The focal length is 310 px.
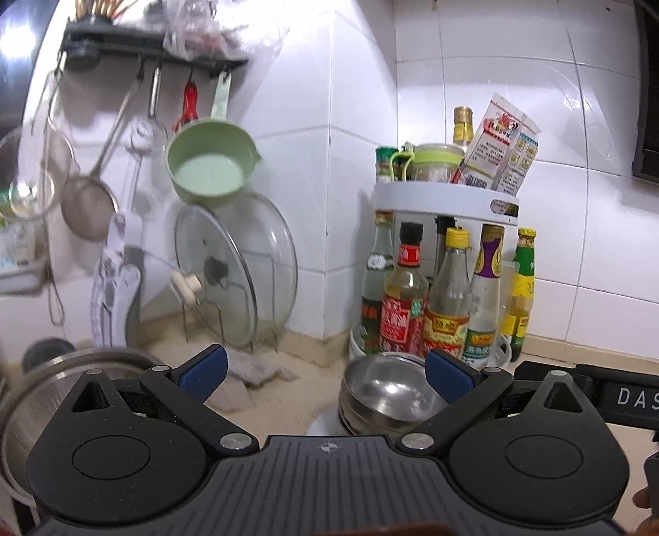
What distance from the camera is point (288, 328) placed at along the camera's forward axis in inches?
24.51

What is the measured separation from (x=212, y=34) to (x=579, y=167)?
77.7cm

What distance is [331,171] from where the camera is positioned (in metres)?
0.525

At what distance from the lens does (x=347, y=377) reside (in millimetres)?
309

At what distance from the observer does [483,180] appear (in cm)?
38.6

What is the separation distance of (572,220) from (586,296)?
0.566 ft

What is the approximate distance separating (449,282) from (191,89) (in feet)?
2.204

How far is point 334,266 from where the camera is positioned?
568 millimetres

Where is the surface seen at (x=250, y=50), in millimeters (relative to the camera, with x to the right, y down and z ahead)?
(-180, -516, 537)

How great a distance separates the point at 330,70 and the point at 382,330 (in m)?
0.475

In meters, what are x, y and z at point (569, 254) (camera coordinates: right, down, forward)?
(0.525, -0.055, 0.525)

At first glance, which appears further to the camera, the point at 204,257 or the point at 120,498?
the point at 204,257

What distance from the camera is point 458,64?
561 mm

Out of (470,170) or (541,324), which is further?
(541,324)

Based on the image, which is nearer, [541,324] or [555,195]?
[555,195]

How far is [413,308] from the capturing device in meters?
0.436

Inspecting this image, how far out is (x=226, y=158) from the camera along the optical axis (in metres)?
0.571
